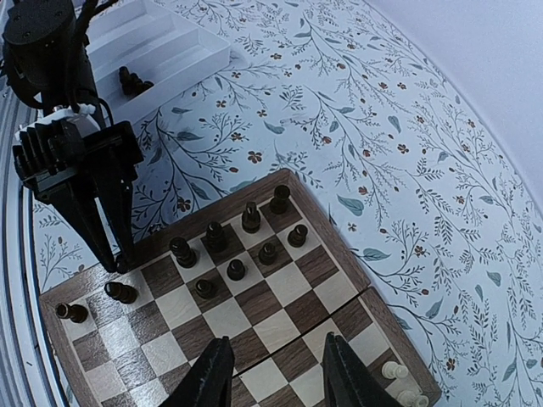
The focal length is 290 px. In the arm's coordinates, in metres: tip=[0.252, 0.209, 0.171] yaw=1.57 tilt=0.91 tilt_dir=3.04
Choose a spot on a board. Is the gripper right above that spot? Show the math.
Board: at (129, 355)
Going straight down, the gripper lands at: (254, 341)
Error right in the image: about -0.106 m
Error up in the image: about -0.020 m
Image right, in the arm's axes = (cos(yaw), sin(yaw)) = (cos(1.57), sin(1.57)) = (0.001, 1.000)
Image up, in the arm's axes = (-sin(yaw), cos(yaw)) = (-1.000, 0.001)
Move = error right * image right + error up * image up = -0.106 * (0.001, 1.000) + (-0.020) * (-1.000, 0.001) = (0.020, -0.106) m
Target = tip + move = (0.252, 0.209) + (0.020, -0.106) = (0.272, 0.103) m
Distance to move = sqrt(0.020^2 + (-0.106)^2) = 0.108 m
Lined up (within 0.02 m)? 0.108 >= 0.02, so no
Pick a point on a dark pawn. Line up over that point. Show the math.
Dark pawn: at (251, 215)
Going straight down, the gripper lands at: (254, 341)
Error right in the image: about -0.004 m
Error up in the image: about 0.097 m
Image right, in the arm's axes = (cos(yaw), sin(yaw)) = (cos(1.57), sin(1.57)) = (0.001, 1.000)
Image up, in the arm's axes = (-sin(yaw), cos(yaw)) = (-1.000, 0.001)
Move = error right * image right + error up * image up = -0.004 * (0.001, 1.000) + 0.097 * (-1.000, 0.001) = (-0.097, -0.004) m
Target = tip + move = (0.252, 0.209) + (-0.097, -0.004) = (0.155, 0.205) m
Distance to move = sqrt((-0.097)^2 + (-0.004)^2) = 0.097 m
Lined up before moving (within 0.02 m)? 0.097 >= 0.02, so no
